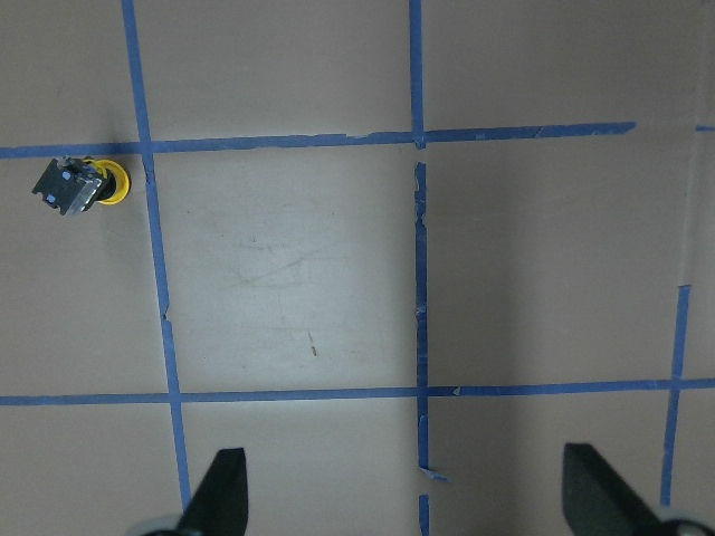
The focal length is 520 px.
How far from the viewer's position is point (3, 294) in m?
0.485

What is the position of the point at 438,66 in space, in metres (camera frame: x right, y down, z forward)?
(0.064, -0.169, 0.435)

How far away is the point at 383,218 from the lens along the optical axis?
463 millimetres

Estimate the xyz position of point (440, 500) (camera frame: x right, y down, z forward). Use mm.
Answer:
(79, 237, 522)

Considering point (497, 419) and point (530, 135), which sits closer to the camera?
point (530, 135)

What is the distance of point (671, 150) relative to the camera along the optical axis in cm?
44.6

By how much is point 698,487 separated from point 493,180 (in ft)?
1.231

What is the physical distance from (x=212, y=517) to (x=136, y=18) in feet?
1.450

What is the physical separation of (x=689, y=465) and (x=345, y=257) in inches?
15.68

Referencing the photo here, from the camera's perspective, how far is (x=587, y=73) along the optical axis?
0.434 metres

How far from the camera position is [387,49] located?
0.433 m

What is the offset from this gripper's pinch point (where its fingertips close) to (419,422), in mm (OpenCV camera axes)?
(44, 94, 344)

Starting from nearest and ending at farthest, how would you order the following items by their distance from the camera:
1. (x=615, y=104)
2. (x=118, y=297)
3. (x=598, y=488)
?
1. (x=598, y=488)
2. (x=615, y=104)
3. (x=118, y=297)

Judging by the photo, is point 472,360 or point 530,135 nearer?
point 530,135

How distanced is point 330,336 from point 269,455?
0.139 metres

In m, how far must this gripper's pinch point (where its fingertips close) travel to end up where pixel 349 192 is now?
0.324

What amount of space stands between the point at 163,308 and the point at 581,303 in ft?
1.275

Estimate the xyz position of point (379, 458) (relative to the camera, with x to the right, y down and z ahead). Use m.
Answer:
(0.017, 0.190, 0.514)

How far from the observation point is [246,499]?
146 mm

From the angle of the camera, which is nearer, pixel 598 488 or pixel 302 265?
pixel 598 488

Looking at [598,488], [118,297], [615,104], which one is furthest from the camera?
[118,297]

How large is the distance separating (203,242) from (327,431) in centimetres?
21.8

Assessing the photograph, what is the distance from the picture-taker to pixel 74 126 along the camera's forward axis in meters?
0.451

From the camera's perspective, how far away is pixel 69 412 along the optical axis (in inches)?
20.06

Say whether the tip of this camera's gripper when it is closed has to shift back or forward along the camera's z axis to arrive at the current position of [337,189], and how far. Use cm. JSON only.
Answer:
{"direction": "forward", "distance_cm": 29.8}

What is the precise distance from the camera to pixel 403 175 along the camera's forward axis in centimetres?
45.5

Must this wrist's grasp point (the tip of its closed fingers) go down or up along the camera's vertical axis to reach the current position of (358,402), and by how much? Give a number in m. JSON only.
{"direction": "down", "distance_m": 0.073}
